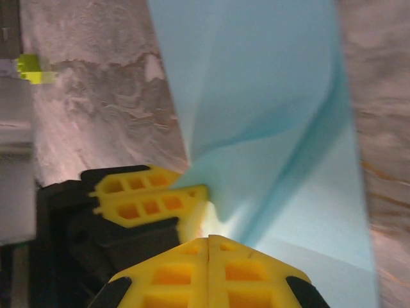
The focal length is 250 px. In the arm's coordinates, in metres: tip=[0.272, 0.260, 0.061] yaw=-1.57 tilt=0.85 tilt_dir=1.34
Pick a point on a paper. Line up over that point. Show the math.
Paper: pixel (256, 96)
Where the gripper would land: (277, 208)
Error right in the image ≈ -0.014 m
Error up in the image ≈ 0.053 m
Image right, in the arm's axes = (cos(yaw), sin(yaw)) = (cos(-1.57), sin(-1.57)) = (0.001, -1.000)
Image up, in the arm's axes = (-sin(yaw), cos(yaw)) = (1.000, 0.001)
Move = error right × image right + error up × image up = -0.014 × (0.001, -1.000) + 0.053 × (1.000, 0.001) = (0.053, 0.014) m
Target = tip + move = (0.272, 0.260) + (0.053, 0.014) = (0.325, 0.274) m
Distance to move = √(0.053² + 0.014²) = 0.055 m
Lined up already (within 0.02 m)? 0.055 ≥ 0.02, so no
